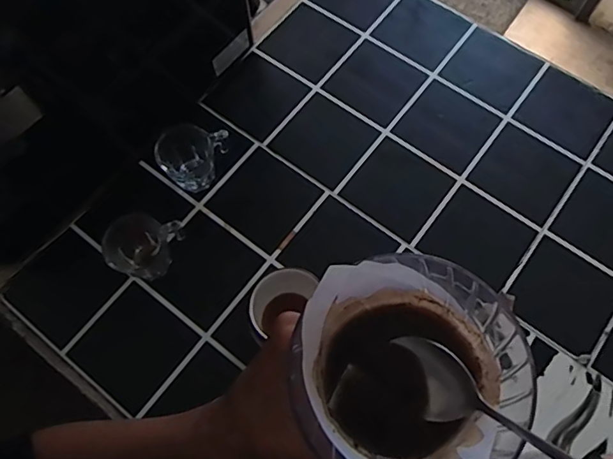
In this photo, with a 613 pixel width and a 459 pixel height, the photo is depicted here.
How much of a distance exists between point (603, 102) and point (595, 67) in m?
1.35

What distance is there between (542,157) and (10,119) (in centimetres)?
54.5

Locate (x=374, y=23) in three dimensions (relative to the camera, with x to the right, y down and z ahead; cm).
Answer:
(8.5, -25.8, 63.2)

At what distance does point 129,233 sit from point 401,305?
0.32 meters

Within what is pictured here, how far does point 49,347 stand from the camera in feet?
1.62

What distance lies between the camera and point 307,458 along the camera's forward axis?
0.30 meters

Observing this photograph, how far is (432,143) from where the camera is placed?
57.1 cm

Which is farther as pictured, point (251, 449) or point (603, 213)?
point (603, 213)

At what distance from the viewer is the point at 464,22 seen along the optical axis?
2.066ft

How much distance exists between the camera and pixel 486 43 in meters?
0.62

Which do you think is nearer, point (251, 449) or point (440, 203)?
point (251, 449)

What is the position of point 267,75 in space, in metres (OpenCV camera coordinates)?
(-0.046, -0.183, 0.602)

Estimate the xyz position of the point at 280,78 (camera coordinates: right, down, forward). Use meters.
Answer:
(-0.031, -0.180, 0.600)

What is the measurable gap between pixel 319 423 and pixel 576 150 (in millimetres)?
476

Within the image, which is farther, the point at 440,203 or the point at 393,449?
the point at 440,203

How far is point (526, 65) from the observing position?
604mm

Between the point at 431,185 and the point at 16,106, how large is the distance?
1.361ft

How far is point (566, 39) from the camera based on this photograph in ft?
5.78

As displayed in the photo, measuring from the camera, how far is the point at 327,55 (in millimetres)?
613

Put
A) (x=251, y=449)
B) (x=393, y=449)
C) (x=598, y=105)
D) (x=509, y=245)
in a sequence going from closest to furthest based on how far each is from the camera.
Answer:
(x=393, y=449), (x=251, y=449), (x=509, y=245), (x=598, y=105)

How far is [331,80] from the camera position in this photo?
1.975 feet

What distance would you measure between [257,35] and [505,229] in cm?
37.2

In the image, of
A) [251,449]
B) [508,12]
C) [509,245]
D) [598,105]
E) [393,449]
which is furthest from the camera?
[508,12]
